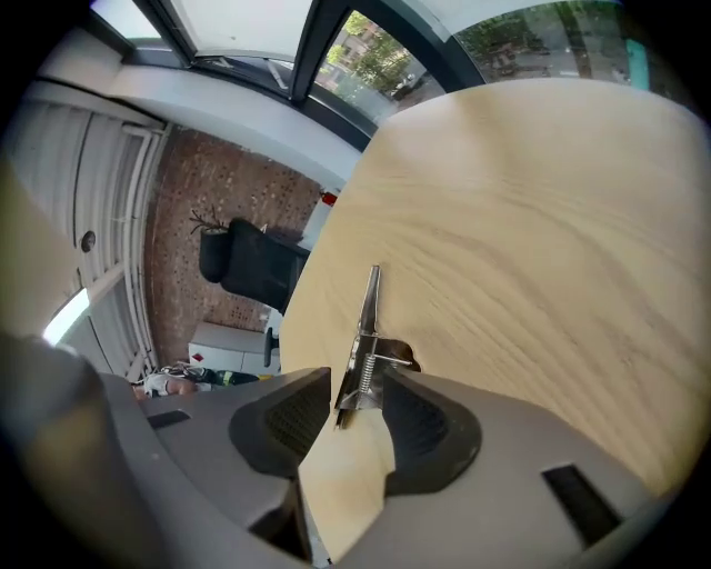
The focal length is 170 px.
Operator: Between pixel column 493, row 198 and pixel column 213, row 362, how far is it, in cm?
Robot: approximately 327.0 cm
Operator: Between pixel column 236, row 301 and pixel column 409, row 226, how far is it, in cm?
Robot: approximately 296.8 cm
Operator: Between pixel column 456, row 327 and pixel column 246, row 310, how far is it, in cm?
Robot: approximately 308.2 cm
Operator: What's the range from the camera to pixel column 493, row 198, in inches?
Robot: approximately 3.5 in
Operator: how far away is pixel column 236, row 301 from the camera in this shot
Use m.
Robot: approximately 2.354 m
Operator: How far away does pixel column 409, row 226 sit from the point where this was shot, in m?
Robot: approximately 0.151 m
